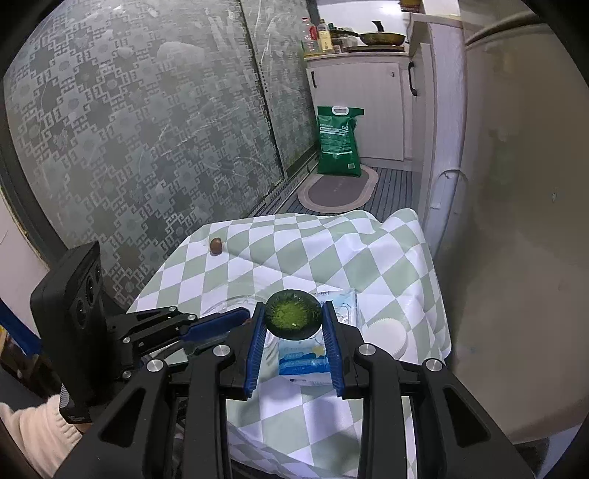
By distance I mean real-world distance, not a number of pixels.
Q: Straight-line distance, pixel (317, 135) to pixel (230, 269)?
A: Roughly 1405 mm.
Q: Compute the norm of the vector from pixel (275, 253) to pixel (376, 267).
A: Roughly 102 mm.
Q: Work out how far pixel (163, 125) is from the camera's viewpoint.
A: Roughly 465 mm.
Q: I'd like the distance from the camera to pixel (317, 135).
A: Roughly 1384 mm.
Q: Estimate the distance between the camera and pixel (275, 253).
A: Roughly 232 mm.
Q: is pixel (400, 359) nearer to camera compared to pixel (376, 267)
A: Yes.
